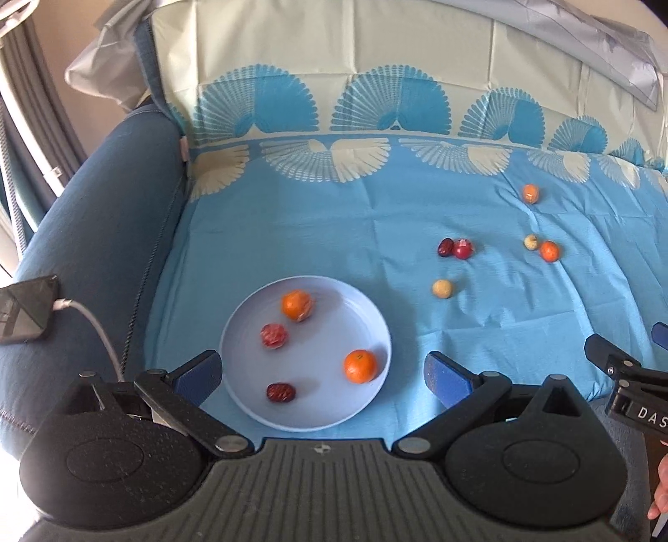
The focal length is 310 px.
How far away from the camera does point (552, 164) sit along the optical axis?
59.6 centimetres

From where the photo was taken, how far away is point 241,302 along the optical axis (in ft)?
1.26

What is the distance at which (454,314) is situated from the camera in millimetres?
389

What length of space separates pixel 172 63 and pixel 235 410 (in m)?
0.65

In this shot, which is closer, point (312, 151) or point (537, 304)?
point (537, 304)

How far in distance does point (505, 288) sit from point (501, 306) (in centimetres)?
3.5

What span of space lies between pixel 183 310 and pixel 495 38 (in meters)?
0.83

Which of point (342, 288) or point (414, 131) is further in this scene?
point (414, 131)

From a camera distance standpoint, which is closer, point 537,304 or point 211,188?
point 537,304

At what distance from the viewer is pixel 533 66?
49.3 centimetres

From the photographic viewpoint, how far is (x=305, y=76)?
0.53 m

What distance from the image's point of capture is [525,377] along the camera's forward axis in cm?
32.6

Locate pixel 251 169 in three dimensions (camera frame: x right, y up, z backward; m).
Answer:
(-0.153, 0.227, -0.605)

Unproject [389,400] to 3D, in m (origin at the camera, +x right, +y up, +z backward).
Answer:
(0.073, -0.139, -0.331)

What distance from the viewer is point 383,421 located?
31.7cm

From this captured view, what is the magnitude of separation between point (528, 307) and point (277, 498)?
460mm

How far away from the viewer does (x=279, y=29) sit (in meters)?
0.46

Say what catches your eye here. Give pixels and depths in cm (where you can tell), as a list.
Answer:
- pale lilac plate (334, 300): 40.6 cm
- blue sofa armrest (96, 234): 32.5 cm
- phone (25, 309)
